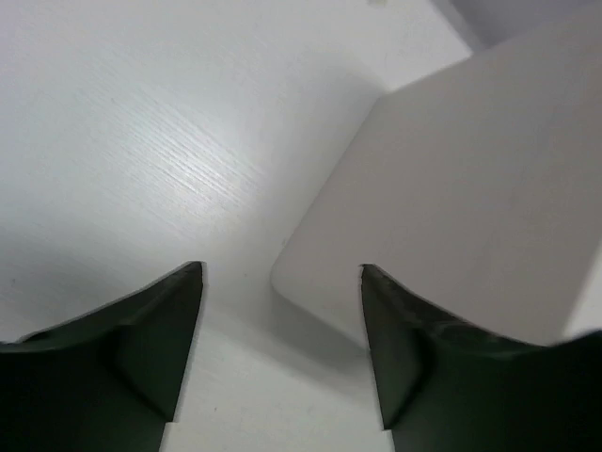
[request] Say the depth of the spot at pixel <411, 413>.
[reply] about 8.4 centimetres
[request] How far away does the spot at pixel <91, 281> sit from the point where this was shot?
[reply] about 31.9 centimetres
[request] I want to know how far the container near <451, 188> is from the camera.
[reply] about 22.9 centimetres
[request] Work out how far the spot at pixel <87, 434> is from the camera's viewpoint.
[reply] about 7.2 centimetres
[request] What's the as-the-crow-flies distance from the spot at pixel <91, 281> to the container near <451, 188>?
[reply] about 29.7 centimetres
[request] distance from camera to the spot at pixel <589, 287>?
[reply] about 14.3 centimetres
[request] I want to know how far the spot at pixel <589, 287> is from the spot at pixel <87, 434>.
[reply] about 17.2 centimetres
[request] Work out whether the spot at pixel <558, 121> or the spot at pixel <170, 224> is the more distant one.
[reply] the spot at pixel <170, 224>
